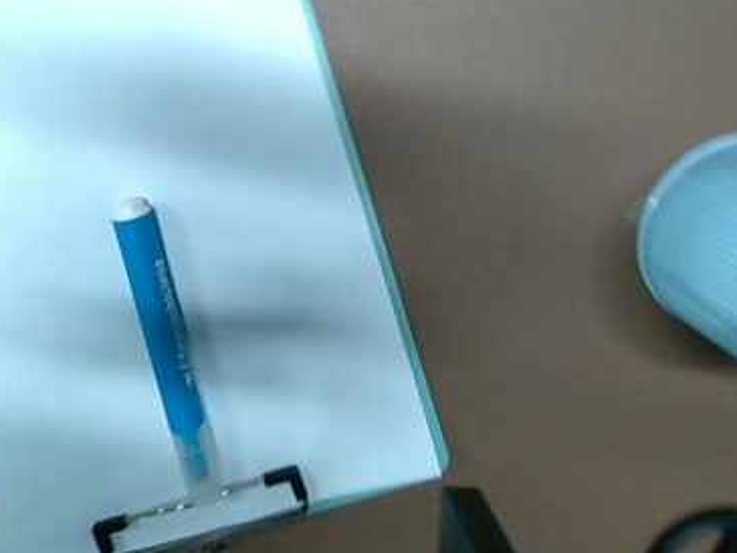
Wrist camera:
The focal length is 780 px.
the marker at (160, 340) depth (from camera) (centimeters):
31
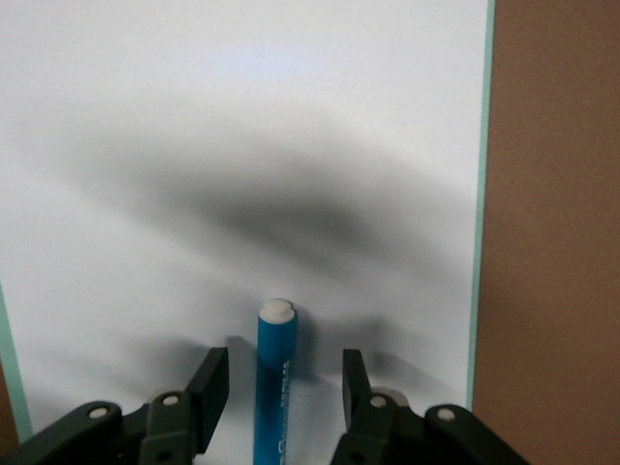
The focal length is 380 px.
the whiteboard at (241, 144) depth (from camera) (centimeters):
15
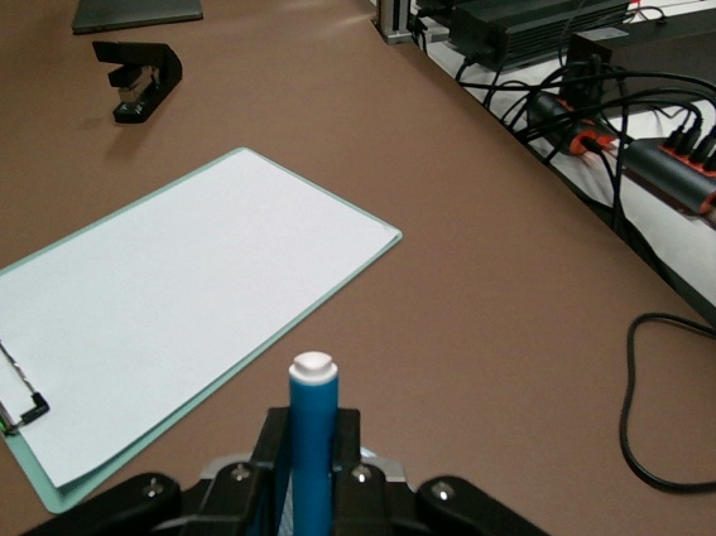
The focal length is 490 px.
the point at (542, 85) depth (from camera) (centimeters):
52
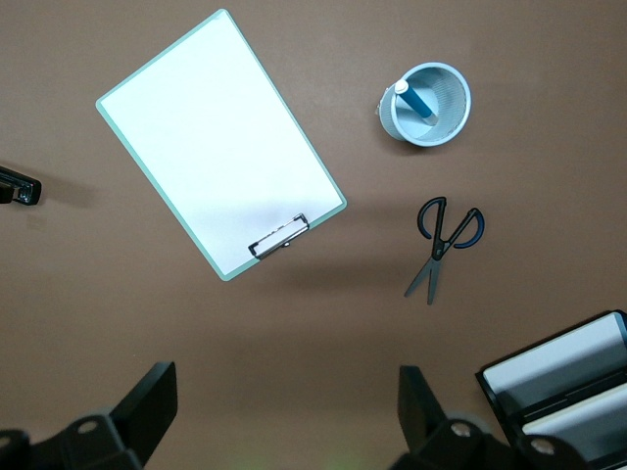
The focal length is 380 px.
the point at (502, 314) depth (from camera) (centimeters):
58
